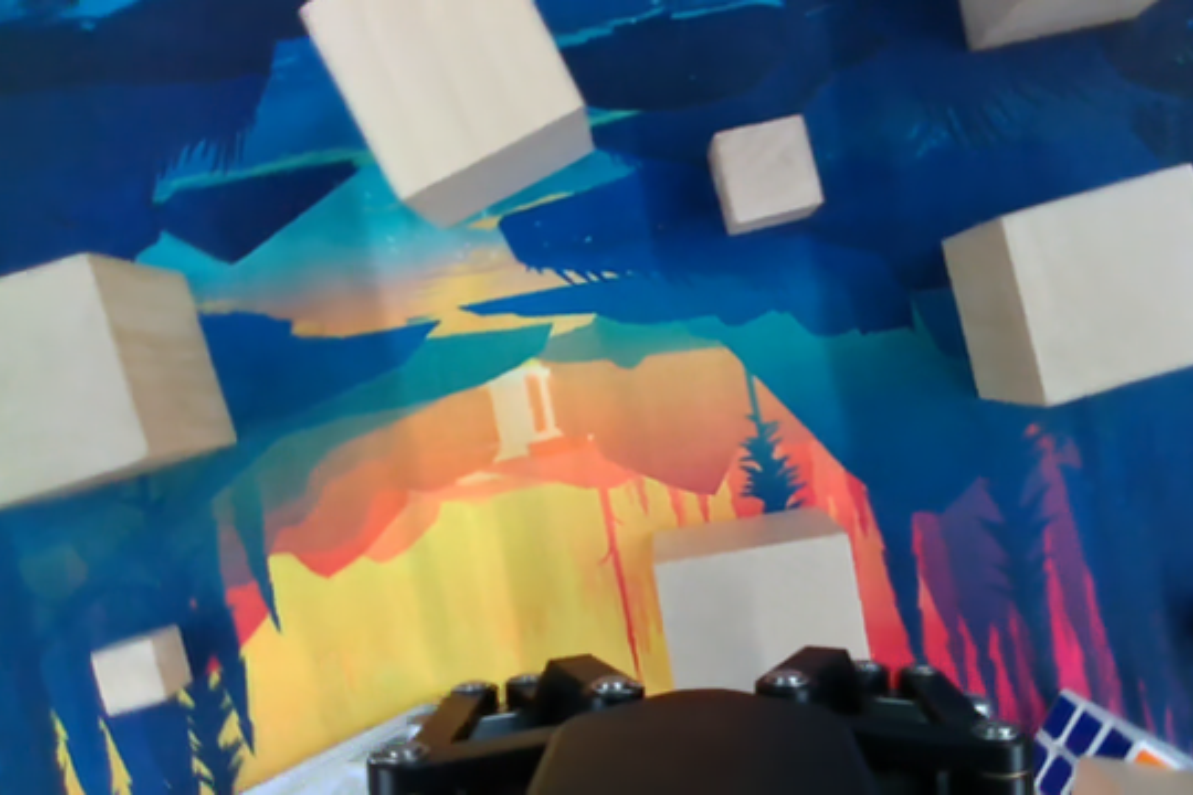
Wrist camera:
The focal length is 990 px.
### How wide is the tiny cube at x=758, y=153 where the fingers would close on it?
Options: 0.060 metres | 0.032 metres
0.032 metres

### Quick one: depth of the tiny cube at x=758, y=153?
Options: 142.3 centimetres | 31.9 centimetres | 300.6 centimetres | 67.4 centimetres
31.9 centimetres

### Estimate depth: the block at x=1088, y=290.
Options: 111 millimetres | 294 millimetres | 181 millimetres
294 millimetres

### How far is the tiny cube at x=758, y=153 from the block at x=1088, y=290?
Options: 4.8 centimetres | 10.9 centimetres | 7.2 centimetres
10.9 centimetres

